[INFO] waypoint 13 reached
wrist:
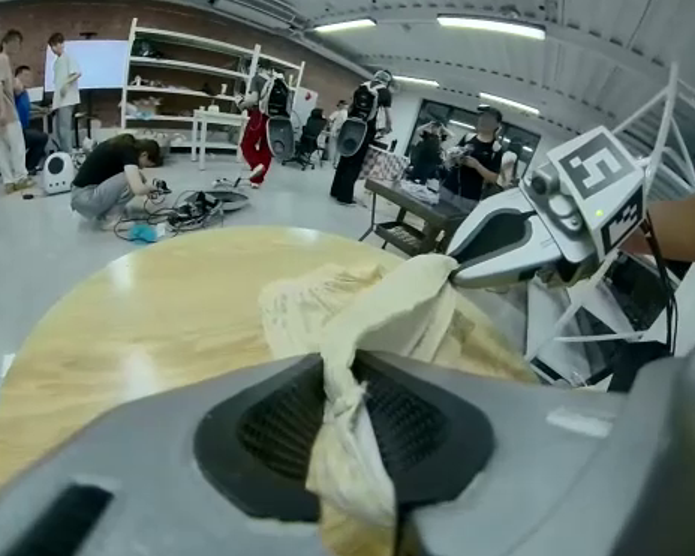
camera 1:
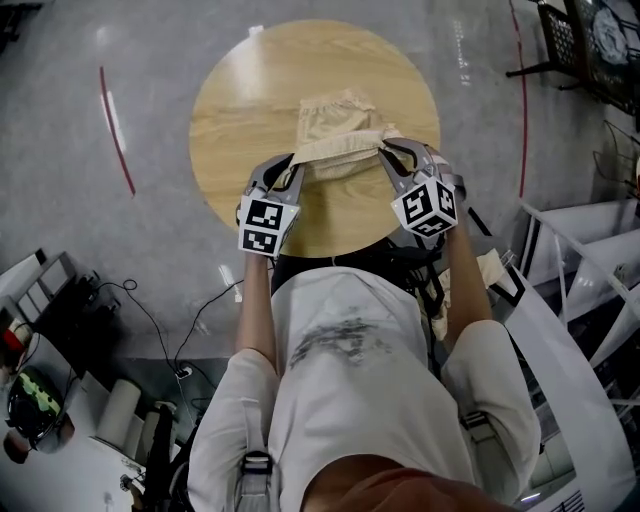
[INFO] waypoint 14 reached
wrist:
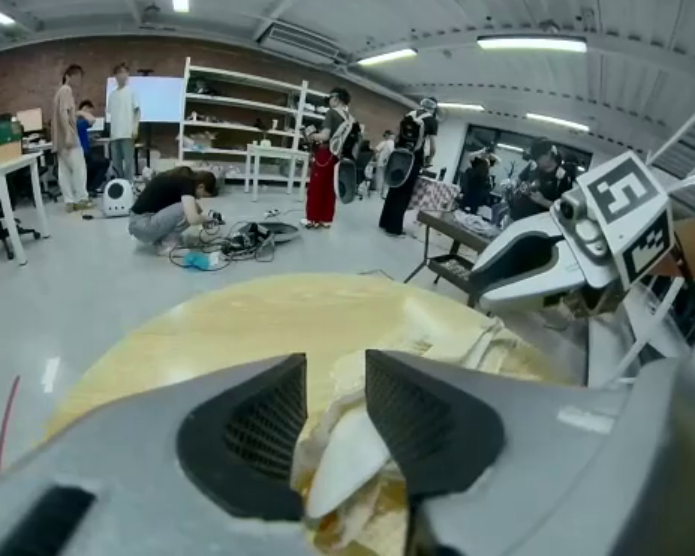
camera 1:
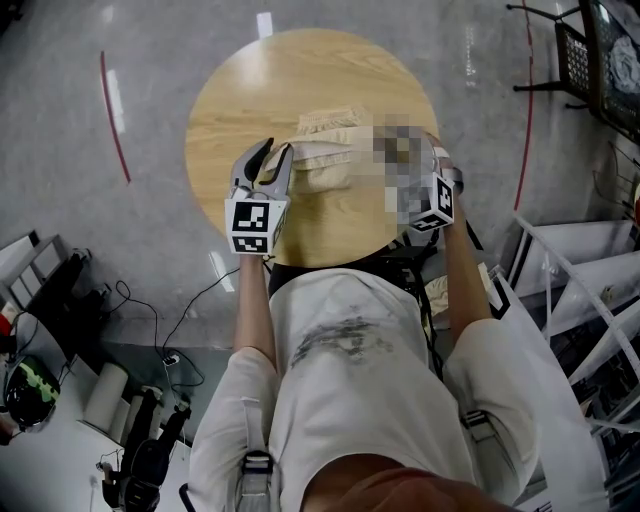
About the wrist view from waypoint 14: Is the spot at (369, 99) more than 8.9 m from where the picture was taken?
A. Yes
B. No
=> B. No
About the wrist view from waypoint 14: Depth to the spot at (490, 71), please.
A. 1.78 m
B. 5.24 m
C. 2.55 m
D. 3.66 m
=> C. 2.55 m
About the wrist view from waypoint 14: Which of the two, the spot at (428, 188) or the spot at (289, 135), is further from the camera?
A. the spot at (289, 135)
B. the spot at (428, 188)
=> A. the spot at (289, 135)
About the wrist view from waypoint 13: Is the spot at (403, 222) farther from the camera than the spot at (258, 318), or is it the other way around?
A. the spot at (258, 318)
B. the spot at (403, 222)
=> B. the spot at (403, 222)
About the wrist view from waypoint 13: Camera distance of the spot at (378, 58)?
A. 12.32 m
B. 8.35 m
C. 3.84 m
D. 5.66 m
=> C. 3.84 m
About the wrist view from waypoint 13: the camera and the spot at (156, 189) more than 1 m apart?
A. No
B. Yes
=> B. Yes
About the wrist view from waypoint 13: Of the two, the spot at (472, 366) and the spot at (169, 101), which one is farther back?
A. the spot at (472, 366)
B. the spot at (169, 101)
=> B. the spot at (169, 101)
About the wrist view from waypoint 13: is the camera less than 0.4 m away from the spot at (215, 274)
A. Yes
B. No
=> A. Yes
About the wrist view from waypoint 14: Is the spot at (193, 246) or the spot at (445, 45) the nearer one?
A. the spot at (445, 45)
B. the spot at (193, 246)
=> B. the spot at (193, 246)
